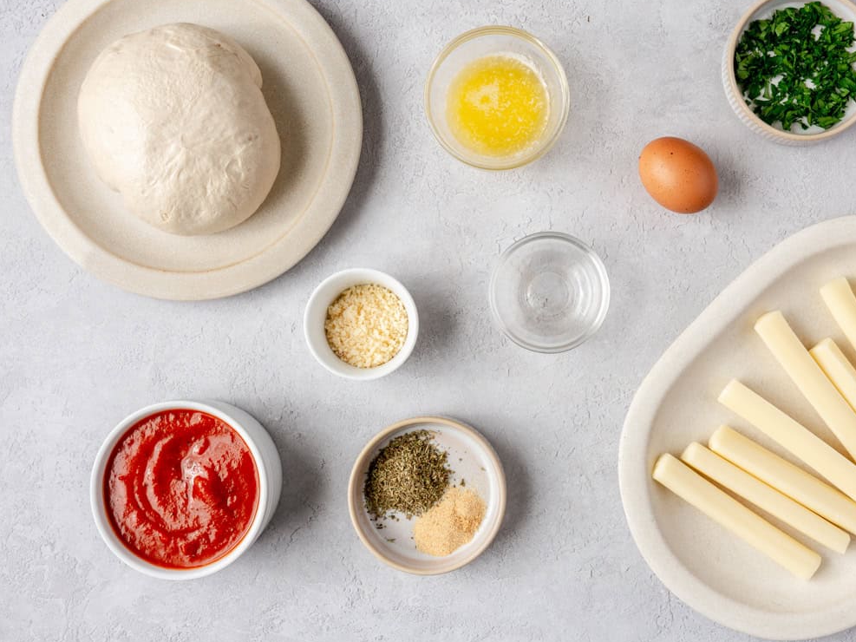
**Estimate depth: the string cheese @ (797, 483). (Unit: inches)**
Approx. 22.0 inches

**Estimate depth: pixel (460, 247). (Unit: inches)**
Approx. 22.8 inches

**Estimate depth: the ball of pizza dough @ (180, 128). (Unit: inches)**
Approx. 20.3 inches

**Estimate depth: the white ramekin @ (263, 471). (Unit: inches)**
Approx. 21.3 inches

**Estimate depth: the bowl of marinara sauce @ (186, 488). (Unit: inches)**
Approx. 21.5 inches

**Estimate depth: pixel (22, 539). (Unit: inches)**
Approx. 23.2 inches

